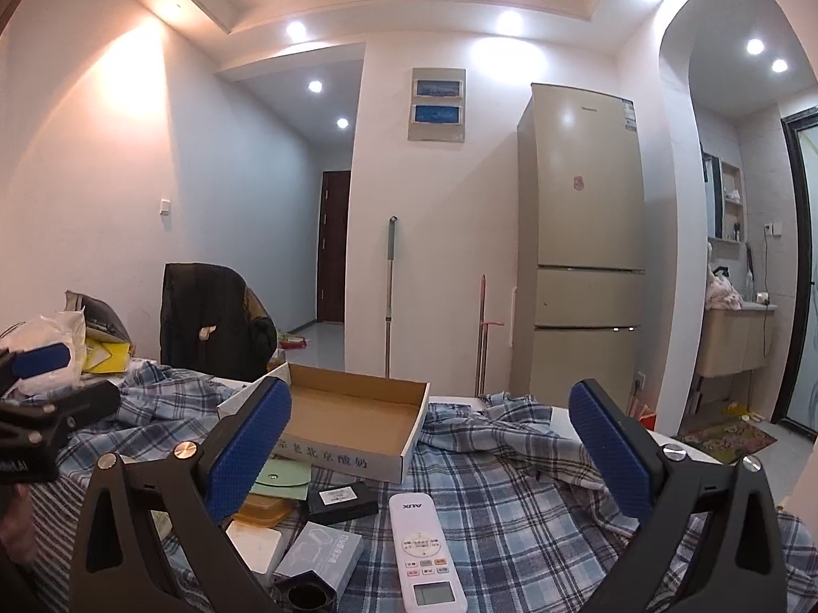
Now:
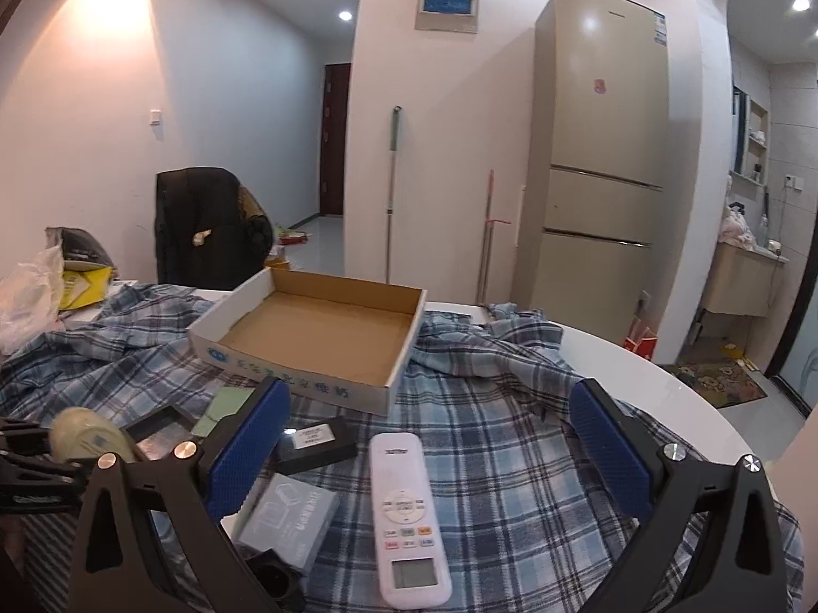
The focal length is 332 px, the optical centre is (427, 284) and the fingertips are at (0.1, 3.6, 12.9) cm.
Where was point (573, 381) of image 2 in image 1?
[560, 442]
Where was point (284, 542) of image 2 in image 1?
[318, 571]
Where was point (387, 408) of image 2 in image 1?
[402, 477]
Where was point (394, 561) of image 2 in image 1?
[416, 584]
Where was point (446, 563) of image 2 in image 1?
[461, 587]
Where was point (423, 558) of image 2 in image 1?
[441, 582]
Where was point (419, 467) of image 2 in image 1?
[432, 516]
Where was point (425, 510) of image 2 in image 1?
[440, 547]
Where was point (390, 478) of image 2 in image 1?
[408, 525]
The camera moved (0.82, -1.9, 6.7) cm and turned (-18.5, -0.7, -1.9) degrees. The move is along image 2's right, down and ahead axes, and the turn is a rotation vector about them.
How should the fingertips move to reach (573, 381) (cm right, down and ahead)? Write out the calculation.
Match in image 1: (560, 442)
Lens distortion: too large to triangulate
Depth by eye ≈ 26.3 cm
Right of the camera ≈ 12.8 cm
Down from the camera ≈ 8.6 cm
From the fingertips = (right, down, depth) - fingertips = (12.8, 8.6, 26.3) - (0.1, 3.6, 12.9) = (12.7, 5.0, 13.4) cm
Would the fingertips close on that exact spot? no
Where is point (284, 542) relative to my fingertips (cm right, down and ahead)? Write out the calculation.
Match in image 1: (318, 571)
Lens distortion: too large to triangulate
Depth by eye ≈ 13.9 cm
Right of the camera ≈ -8.5 cm
Down from the camera ≈ 15.4 cm
From the fingertips = (right, down, depth) - fingertips = (-8.5, 15.4, 13.9) - (0.1, 3.6, 12.9) = (-8.6, 11.8, 1.0) cm
Would the fingertips close on that exact spot? no
